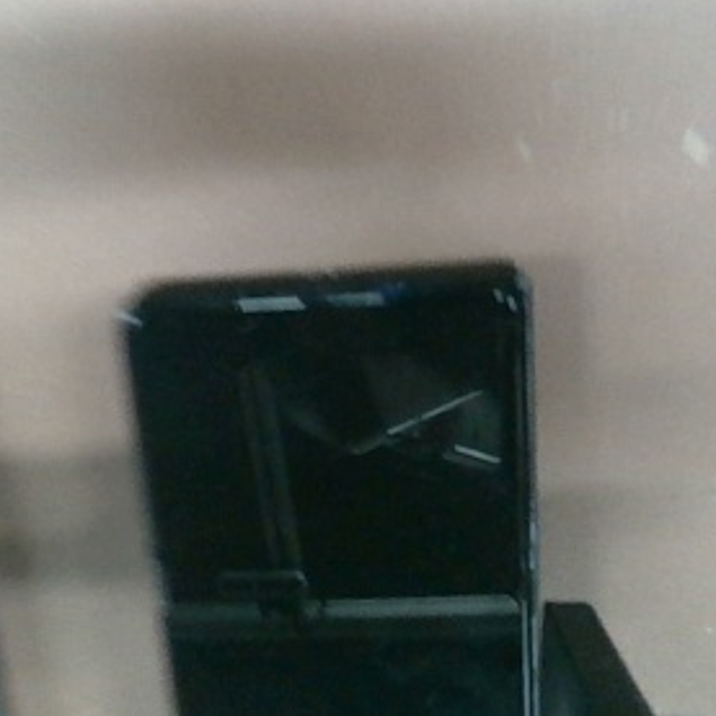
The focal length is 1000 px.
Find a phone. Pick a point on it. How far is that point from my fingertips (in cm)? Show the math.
Where the fingertips would meet: at (258, 624), depth ≈ 16.4 cm
Phone: at (332, 417), depth ≈ 16.9 cm
Forward = object depth - fingertip depth = 16.9 - 16.4 = 0.5 cm
Right of the fingertips ≈ 1.2 cm
Down from the fingertips ≈ -3.3 cm
Total distance = √(forward² + right² + down²) = √(0.5² + 1.2² + (-3.3)²) = 3.5 cm
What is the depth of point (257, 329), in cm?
16.6
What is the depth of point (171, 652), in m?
0.186
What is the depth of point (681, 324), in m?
0.178
